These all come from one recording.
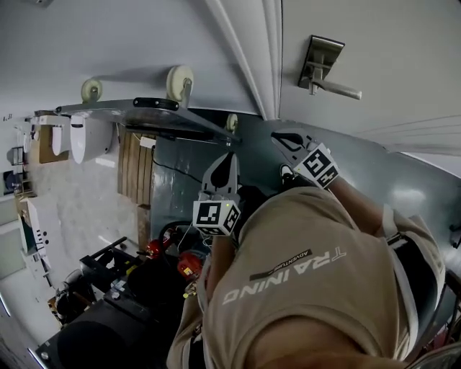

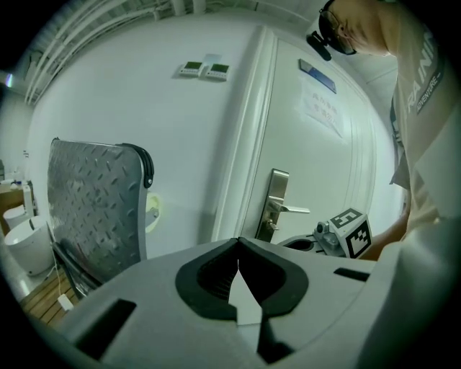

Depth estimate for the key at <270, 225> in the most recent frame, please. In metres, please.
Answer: About 0.390m
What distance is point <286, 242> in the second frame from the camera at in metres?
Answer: About 0.199m
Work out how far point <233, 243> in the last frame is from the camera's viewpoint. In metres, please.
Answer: About 0.091m
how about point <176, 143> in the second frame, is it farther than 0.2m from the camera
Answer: Yes
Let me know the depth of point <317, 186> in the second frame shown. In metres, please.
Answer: About 0.413m
